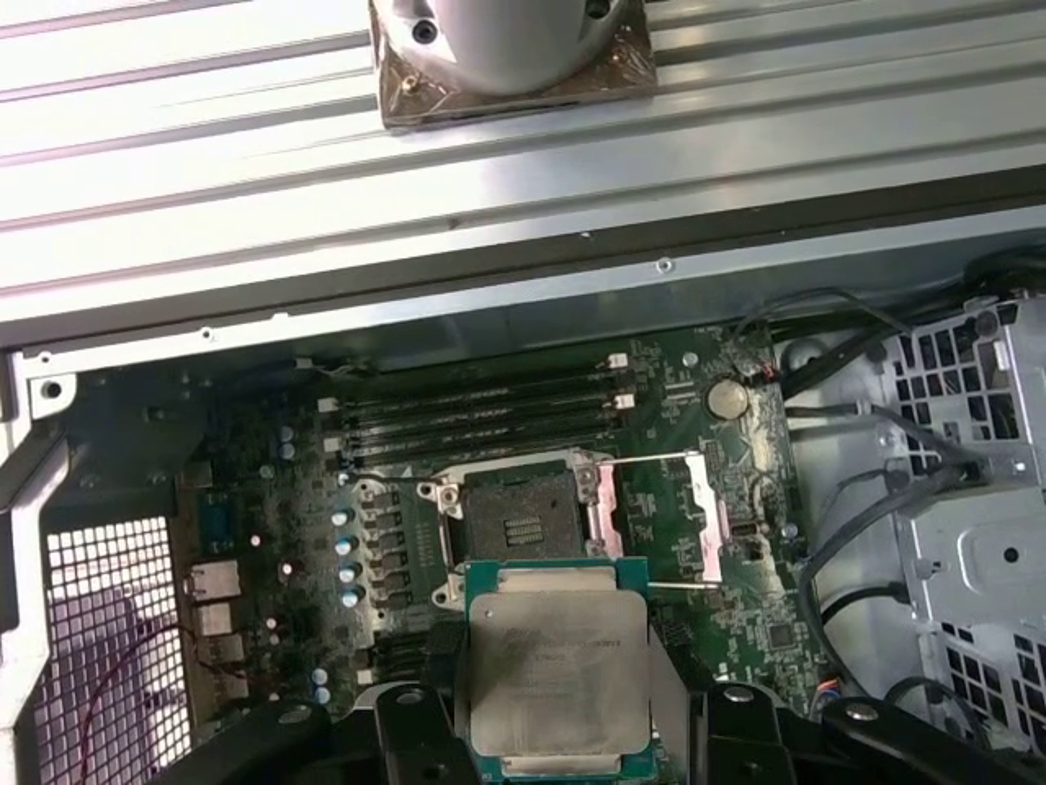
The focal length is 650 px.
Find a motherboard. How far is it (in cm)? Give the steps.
Pixel: (362, 481)
Edge pixels: (200, 562), (803, 515)
Span in pixels = √((803 − 200)² + (562 − 515)²) = 605 px
Real span ≈ 30.1 cm
Depth = focal length × real span / span in pixels = 650 × 30.1 / 605 = 32.3 cm
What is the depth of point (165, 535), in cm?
29.9
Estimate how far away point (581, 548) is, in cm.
32.8
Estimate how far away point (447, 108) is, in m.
0.366
